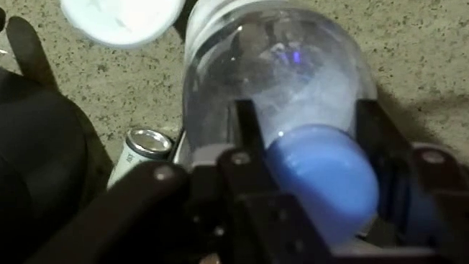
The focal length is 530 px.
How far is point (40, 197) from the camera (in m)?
0.483
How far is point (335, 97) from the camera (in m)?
0.175
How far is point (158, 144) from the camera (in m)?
0.576
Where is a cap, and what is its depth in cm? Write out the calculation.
Location: (321, 167)
Opposite edges: (291, 131), (366, 223)
Size in pixels = sqrt((366 - 291)**2 + (223 - 131)**2) = 119 px
Real size ~ 3.2 cm
Depth = focal length * real size / size in pixels = 530 * 3.2 / 119 = 14.3 cm
